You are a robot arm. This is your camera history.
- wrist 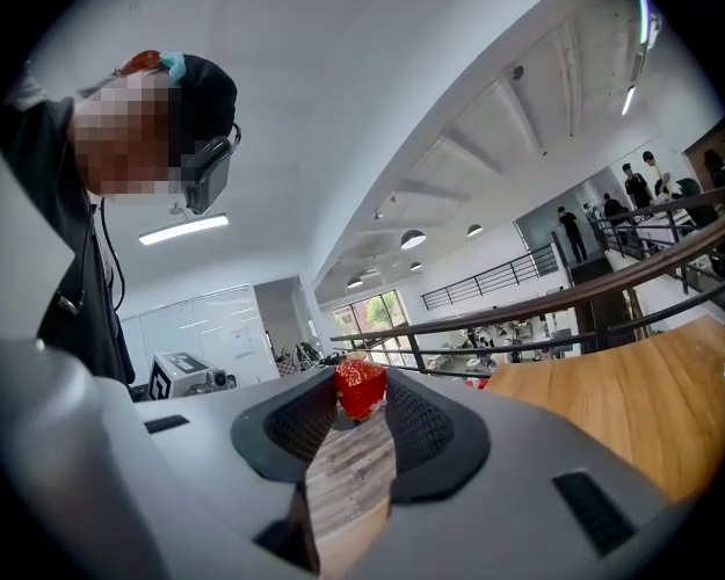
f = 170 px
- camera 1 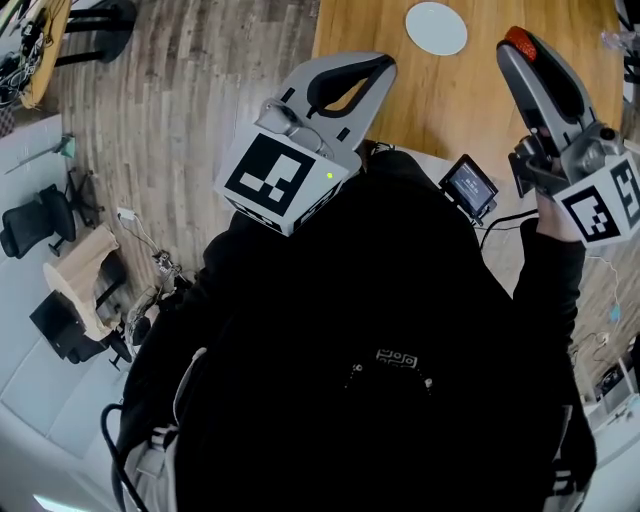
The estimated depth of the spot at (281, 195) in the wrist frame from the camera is 2.51 m.
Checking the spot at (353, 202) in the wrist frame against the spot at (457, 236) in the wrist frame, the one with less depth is the spot at (353, 202) in the wrist frame.
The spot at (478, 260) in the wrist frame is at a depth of 4.96 m.
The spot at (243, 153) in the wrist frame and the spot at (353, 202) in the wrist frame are 1.70 m apart.
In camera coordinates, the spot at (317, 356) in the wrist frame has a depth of 1.91 m.
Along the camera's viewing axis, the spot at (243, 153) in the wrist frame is 1.64 m out.
